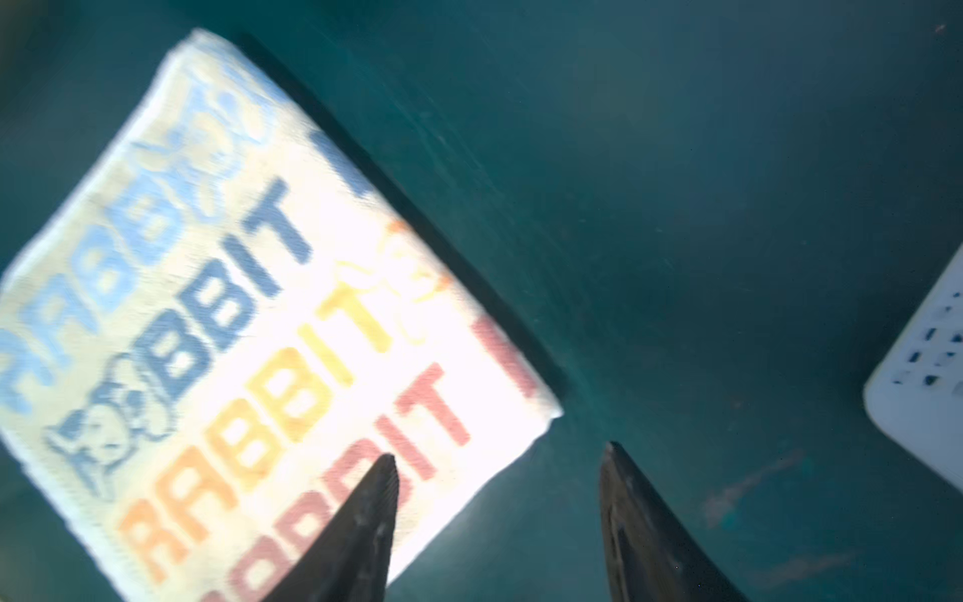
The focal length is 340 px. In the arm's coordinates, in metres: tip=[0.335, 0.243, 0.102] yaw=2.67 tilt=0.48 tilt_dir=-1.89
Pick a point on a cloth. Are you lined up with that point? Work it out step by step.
Cloth: pixel (242, 337)
Going straight down, the gripper lands at: (491, 382)
Offset right in the image ≈ -0.137 m
Offset up in the image ≈ 0.020 m
Image right, in the arm's axes = (cos(yaw), sin(yaw)) = (cos(2.67), sin(2.67)) = (-0.891, 0.454)
Image up, in the arm's axes = (-sin(yaw), cos(yaw)) = (-0.454, -0.891)
Move = offset right · image right + offset up · image up = -0.137 · (-0.891, 0.454) + 0.020 · (-0.454, -0.891) = (0.113, -0.080) m
Target = tip + move = (0.335, 0.243) + (0.113, -0.080) = (0.448, 0.163) m
Distance to move = √(0.113² + (-0.080)²) = 0.138 m
Lined up (within 0.02 m)? 0.138 ≥ 0.02, so no
